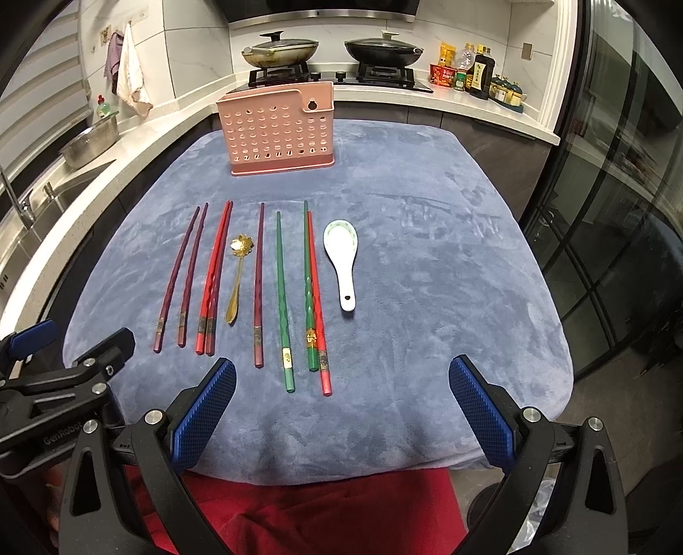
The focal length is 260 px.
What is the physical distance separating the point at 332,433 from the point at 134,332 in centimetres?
25.0

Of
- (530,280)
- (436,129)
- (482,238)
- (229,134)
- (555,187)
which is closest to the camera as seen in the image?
(530,280)

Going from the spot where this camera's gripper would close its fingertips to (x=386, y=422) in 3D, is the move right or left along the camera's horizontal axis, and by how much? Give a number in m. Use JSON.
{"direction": "right", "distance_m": 0.034}

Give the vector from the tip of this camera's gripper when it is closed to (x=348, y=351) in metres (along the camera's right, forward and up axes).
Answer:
(0.004, 0.104, -0.022)

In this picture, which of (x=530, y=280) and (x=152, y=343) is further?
(x=530, y=280)

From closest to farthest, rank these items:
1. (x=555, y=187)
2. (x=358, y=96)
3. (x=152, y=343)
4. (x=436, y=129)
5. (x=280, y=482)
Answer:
(x=280, y=482), (x=152, y=343), (x=436, y=129), (x=358, y=96), (x=555, y=187)

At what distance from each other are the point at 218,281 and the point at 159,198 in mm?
290

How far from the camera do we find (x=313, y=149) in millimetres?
402

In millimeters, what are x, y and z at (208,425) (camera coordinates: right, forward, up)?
(-51, 80, -52)

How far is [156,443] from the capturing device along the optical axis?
2.07 inches

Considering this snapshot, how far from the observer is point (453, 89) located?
89.7 cm

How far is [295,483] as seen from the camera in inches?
6.60

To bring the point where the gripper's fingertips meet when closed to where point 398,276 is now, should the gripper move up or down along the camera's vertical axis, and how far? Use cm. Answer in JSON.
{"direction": "up", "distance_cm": 4.8}

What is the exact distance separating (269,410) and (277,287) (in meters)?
0.128

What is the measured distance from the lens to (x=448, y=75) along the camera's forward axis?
855 mm

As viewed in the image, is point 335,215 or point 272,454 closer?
point 272,454

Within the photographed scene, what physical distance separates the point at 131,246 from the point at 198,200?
139 mm

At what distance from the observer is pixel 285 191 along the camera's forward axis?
38.1 cm

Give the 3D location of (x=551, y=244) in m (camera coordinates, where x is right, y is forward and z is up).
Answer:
(1.100, 1.065, 0.223)

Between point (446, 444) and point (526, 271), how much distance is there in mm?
247

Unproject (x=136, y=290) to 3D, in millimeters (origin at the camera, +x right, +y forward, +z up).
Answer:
(-272, 270, -5)

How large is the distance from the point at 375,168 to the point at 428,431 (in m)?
0.403

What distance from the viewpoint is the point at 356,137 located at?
511mm

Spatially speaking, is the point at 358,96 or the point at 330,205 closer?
the point at 330,205

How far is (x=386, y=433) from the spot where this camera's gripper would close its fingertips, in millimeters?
106

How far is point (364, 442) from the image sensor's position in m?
0.185

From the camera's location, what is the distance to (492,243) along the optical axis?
0.320 metres
